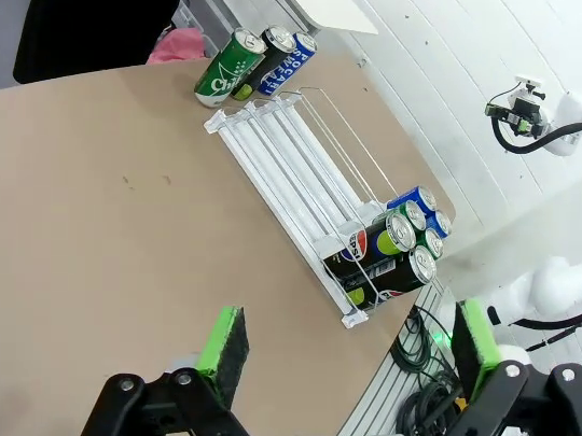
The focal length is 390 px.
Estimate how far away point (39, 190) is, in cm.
35.7
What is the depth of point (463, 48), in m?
1.779
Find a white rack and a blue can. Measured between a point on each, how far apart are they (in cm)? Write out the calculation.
White rack: pixel (272, 141), depth ~ 65.2 cm
Blue can: pixel (309, 46), depth ~ 64.8 cm
Difference in the image plane ~ 18.0 cm
Depth difference = 65.2 - 64.8 = 0.4 cm
Total distance = sqrt(difference in the image plane**2 + depth difference**2) = sqrt(18.0**2 + 0.4**2) = 18.0 cm
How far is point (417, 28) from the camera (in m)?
1.868
